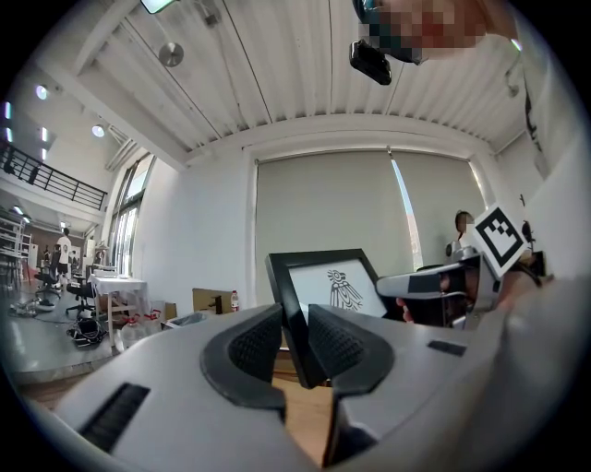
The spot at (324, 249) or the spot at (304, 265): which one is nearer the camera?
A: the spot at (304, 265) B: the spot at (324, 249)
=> A
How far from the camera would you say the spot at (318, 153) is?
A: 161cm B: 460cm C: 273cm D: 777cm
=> A
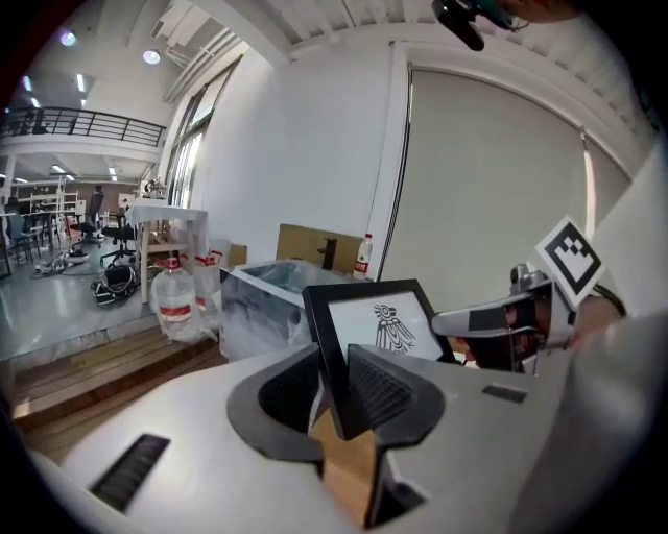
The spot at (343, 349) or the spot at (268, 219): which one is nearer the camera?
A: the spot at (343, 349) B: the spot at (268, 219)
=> A
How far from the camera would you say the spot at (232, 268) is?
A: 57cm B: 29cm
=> A
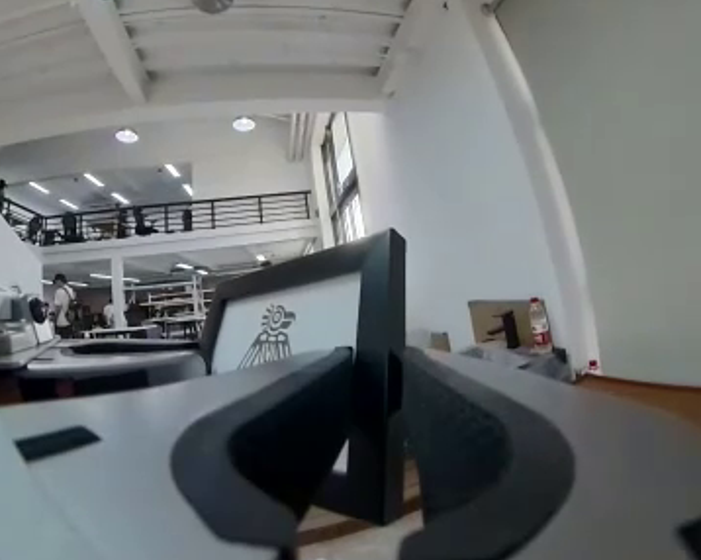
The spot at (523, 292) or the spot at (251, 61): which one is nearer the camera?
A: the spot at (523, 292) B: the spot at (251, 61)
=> A
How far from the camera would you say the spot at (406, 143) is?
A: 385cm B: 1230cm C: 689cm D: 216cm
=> D
